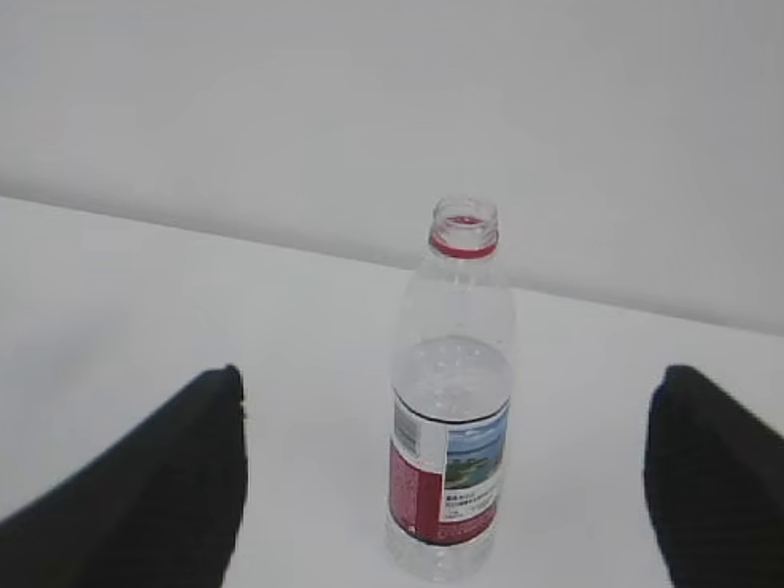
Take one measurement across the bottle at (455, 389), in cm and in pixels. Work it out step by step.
Actual span ≈ 6.0 cm
Edges: (391, 387), (510, 391)
Span in pixels = √((510 − 391)² + (391 − 387)²) = 119 px
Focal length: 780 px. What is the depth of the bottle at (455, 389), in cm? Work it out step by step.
Depth = focal length × actual span / span in pixels = 780 × 6.0 / 119 = 39.3 cm
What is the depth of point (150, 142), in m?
0.694
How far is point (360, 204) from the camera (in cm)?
68.1
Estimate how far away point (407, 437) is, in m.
0.390
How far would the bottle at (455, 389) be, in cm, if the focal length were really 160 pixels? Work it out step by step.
Depth = focal length × actual span / span in pixels = 160 × 6.0 / 119 = 8.1 cm
